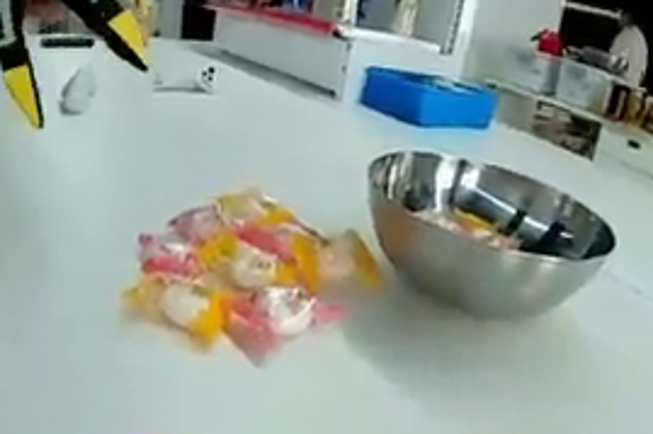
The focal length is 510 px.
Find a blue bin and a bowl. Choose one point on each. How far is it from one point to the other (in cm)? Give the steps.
Blue bin: at (428, 100), depth ~ 102.1 cm
Bowl: at (477, 277), depth ~ 31.3 cm
Offset in the image plane ~ 27.5 cm
Depth offset = 102.1 - 31.3 = 70.8 cm
Total distance = sqrt(offset in the image plane**2 + depth offset**2) = sqrt(27.5**2 + 70.8**2) = 76.0 cm
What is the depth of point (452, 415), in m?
0.279
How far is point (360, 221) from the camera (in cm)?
52.5
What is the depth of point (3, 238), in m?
0.347
